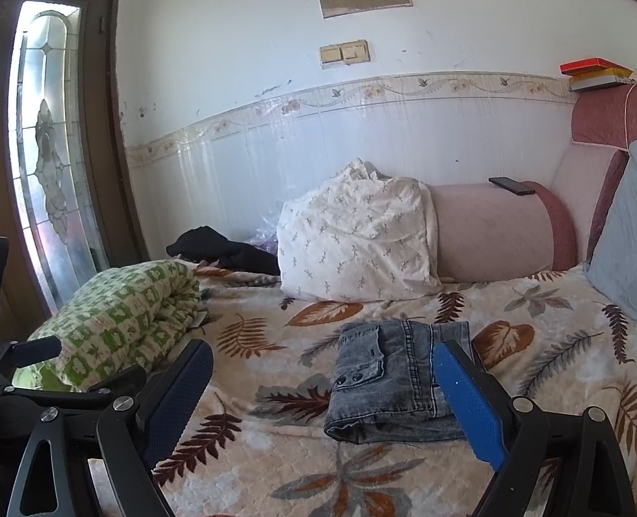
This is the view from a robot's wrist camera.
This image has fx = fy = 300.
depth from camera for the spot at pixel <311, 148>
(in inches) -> 38.2 inches
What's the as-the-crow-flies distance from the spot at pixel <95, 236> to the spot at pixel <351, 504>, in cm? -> 125.0 centimetres
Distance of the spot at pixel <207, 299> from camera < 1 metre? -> Yes
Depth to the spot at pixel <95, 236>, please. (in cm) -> 96.9 centimetres
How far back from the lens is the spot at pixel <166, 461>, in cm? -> 28.9 centimetres
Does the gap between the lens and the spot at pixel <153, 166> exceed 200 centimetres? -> No
